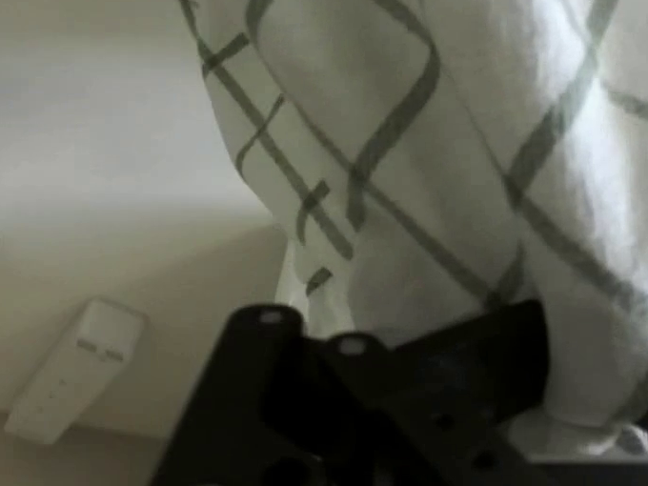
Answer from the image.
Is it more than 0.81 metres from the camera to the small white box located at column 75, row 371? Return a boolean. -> false
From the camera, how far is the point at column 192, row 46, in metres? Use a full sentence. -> From where the picture was taken, the point at column 192, row 46 is about 0.333 metres away.
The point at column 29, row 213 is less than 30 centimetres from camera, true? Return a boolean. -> false
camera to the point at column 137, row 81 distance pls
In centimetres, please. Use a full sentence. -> Seen from the camera, the point at column 137, row 81 lies at a depth of 35.4 centimetres.
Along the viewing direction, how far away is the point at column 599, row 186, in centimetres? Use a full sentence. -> The point at column 599, row 186 has a depth from the camera of 11.4 centimetres.
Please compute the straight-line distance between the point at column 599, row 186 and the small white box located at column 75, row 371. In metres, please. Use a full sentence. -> The estimated distance from the small white box located at column 75, row 371 to the point at column 599, row 186 is 0.491 metres.
